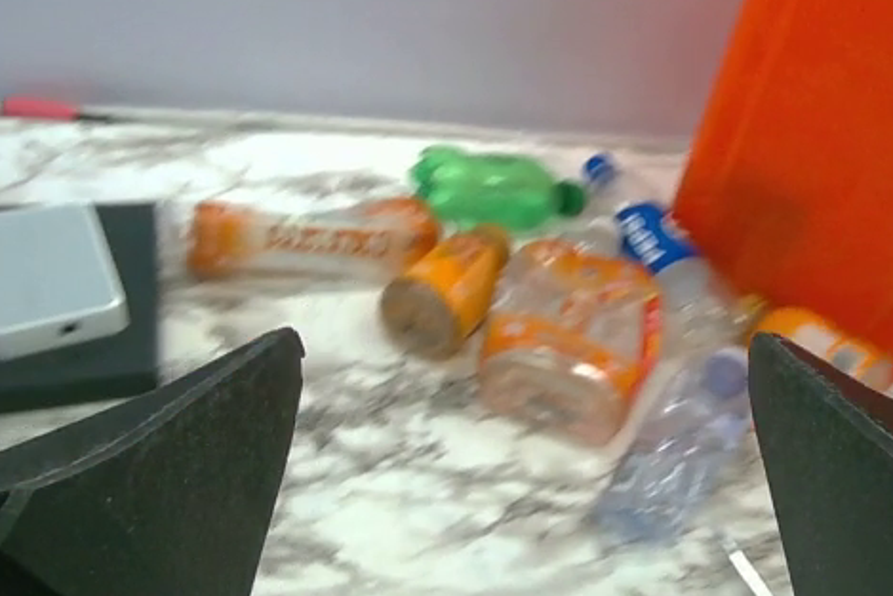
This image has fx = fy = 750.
Input: sideways offset the screwdriver at [735, 555] vs gripper
Measure in centimeters. Reply in plain English.
Output: Taken left-right from the claw, the screwdriver at [735, 555] is located 11.8 cm to the right.
Input: What is the remaining forward travel for the fingers to reach the screwdriver at [735, 555]? Measure in centimeters. Reply in plain English.
Output: Moving straight along its axis, the tool tip reaches the level of the screwdriver at [735, 555] after 7.3 cm.
